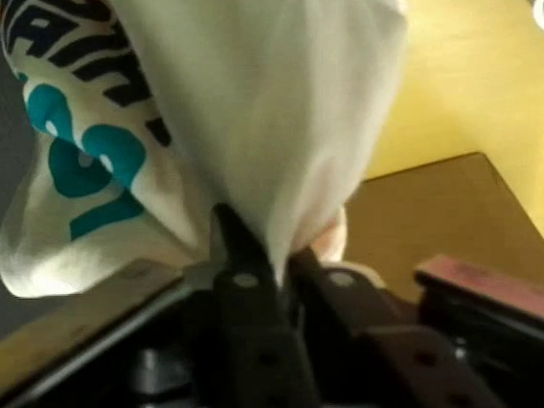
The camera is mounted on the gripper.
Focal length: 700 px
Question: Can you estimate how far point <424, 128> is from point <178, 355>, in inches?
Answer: 29.8 inches.

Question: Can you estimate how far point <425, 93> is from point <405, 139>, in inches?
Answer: 2.5 inches.

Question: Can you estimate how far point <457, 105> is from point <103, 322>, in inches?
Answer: 30.2 inches.

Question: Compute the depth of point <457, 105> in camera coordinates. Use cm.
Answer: 83.2 centimetres.

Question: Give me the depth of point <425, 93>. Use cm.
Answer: 80.9 centimetres.

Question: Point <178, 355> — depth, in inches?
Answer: 4.8 inches.

